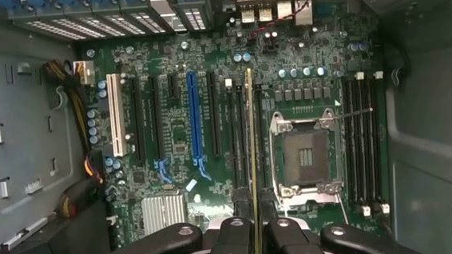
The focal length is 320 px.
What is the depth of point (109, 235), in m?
0.338
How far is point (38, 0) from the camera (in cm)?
21.5
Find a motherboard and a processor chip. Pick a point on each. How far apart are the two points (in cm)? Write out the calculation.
Motherboard: at (202, 116), depth ≈ 34.0 cm
Processor chip: at (305, 148), depth ≈ 34.1 cm
Difference across the image ≈ 11.7 cm
Depth difference = 34.1 − 34.0 = 0.1 cm
Straight-line distance = √(difference across the image² + depth difference²) = √(11.7² + 0.1²) = 11.7 cm
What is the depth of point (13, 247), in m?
0.218
